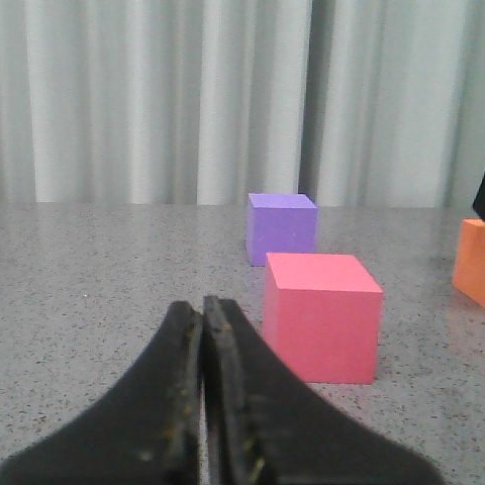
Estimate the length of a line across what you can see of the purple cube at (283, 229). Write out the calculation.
Actual size ≈ 6.5 cm
Edges: (247, 229), (316, 230)
Size in pixels = sqrt((316 - 247)^2 + (230 - 229)^2) = 69 px
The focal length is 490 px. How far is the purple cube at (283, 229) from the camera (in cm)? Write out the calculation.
Distance from the camera = focal length * actual size / size in pixels = 490 * 6.5 / 69 = 46.2 cm
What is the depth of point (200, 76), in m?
0.677
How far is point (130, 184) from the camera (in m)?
0.711
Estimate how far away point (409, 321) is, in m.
0.375
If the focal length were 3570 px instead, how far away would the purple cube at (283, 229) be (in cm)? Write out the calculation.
Distance from the camera = focal length * actual size / size in pixels = 3570 * 6.5 / 69 = 336.3 cm
